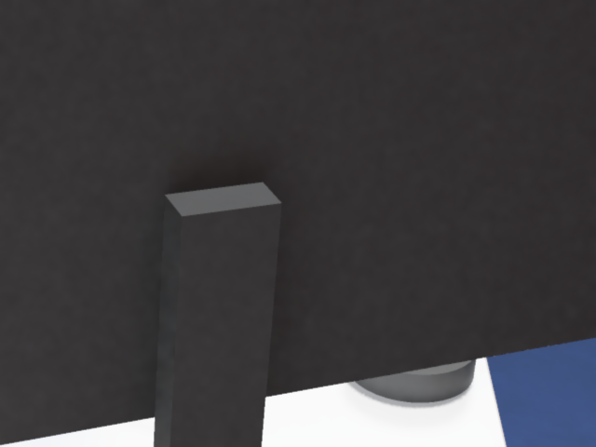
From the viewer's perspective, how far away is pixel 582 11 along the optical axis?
0.955 m

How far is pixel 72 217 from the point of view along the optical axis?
881 mm

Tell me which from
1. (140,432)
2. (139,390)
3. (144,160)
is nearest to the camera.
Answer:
(144,160)

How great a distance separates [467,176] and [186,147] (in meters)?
0.174

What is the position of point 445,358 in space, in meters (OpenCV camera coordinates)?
(0.088, 0.080, 1.031)

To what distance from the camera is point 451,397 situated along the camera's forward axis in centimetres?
126.1

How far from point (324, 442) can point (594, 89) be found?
1.137 feet

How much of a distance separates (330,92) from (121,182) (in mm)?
120

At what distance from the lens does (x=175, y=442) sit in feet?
3.087

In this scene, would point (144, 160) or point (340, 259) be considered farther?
point (340, 259)

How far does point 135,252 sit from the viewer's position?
2.973 ft

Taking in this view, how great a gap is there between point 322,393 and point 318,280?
303 millimetres

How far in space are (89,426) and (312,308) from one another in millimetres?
139

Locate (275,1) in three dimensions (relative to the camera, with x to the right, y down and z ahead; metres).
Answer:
(-0.011, -0.111, 0.872)

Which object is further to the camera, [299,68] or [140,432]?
[140,432]

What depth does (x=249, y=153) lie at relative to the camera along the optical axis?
90.7cm

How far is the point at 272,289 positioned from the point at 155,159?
96 mm

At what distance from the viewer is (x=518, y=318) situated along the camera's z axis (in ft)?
3.415

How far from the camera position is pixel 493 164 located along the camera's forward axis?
3.210ft

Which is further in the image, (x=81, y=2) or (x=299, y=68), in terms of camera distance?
(x=299, y=68)

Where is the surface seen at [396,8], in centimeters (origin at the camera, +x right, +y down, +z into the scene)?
(5.1, -11.2, 90.4)

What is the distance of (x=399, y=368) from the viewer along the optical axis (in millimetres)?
1020

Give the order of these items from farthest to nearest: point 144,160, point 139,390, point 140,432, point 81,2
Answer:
point 140,432
point 139,390
point 144,160
point 81,2
